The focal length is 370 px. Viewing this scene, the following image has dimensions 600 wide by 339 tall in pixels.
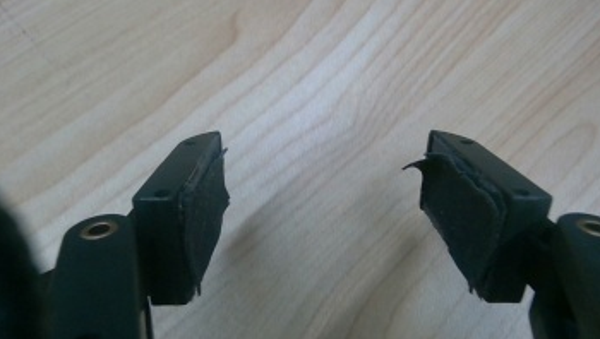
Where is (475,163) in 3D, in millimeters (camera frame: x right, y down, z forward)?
(38, -1, 79)

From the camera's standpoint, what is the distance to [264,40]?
14.9cm

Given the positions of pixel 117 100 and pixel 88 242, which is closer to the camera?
pixel 88 242

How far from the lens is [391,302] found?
0.104m

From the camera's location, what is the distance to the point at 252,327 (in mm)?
102

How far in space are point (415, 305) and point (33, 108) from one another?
0.150 m

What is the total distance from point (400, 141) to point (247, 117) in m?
0.054

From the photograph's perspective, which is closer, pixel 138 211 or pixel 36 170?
pixel 138 211

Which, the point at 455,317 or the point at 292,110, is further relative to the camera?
the point at 292,110

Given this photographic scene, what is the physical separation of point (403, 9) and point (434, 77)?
37 mm

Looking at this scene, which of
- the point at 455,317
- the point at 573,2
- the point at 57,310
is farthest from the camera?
the point at 573,2

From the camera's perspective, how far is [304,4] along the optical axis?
0.157 metres

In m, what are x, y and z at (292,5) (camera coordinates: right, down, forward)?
(-0.003, -0.070, 0.157)

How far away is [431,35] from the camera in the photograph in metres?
0.147

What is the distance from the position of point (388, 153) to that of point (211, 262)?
2.61 inches

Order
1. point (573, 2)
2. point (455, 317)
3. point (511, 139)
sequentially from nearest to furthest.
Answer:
point (455, 317)
point (511, 139)
point (573, 2)

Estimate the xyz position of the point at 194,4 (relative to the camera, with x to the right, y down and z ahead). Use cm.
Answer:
(-4.6, -7.2, 16.0)

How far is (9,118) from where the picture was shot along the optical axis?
0.136 metres

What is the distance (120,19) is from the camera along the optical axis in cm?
15.7

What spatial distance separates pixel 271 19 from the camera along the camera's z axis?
15.4cm

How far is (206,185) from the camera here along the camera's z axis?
0.080m

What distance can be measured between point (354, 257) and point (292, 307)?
0.023 metres

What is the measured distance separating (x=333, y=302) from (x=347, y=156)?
47 mm
